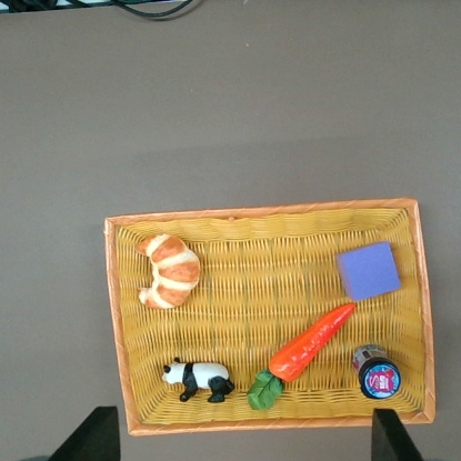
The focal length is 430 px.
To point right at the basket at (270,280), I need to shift 7 millimetres to the right and 12 millimetres up.
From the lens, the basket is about 598 millimetres away.
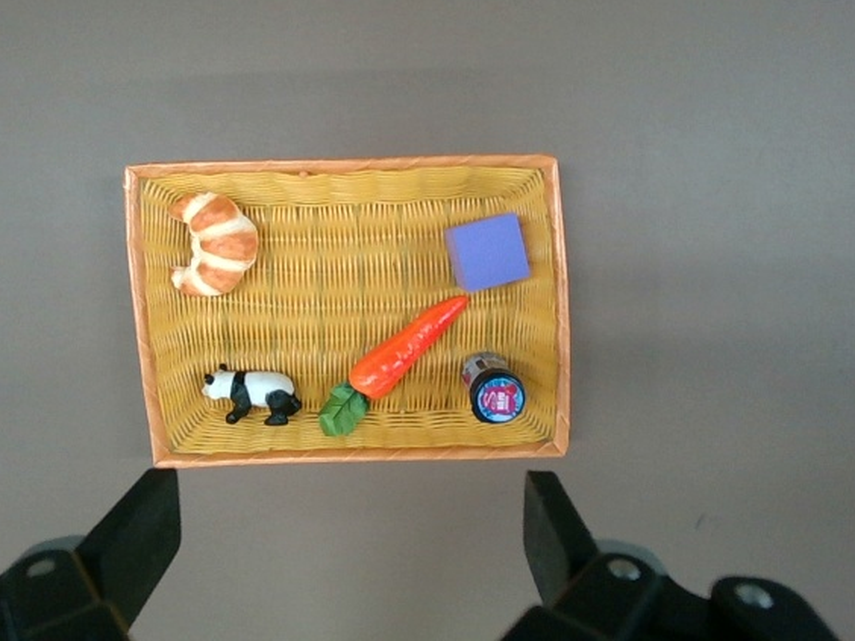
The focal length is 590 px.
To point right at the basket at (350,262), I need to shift 28 millimetres to the left and 45 millimetres up.
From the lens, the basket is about 597 millimetres away.
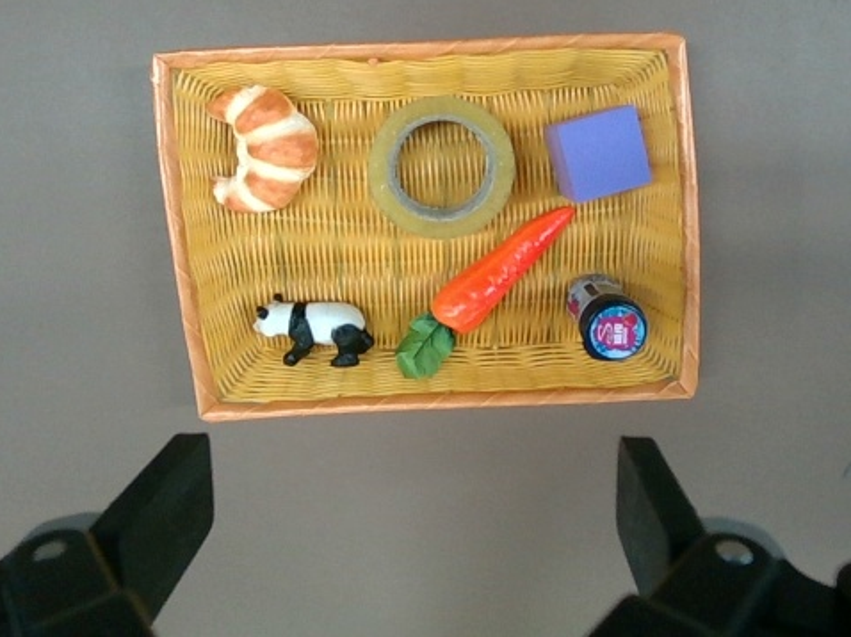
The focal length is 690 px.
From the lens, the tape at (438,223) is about 536 millimetres away.
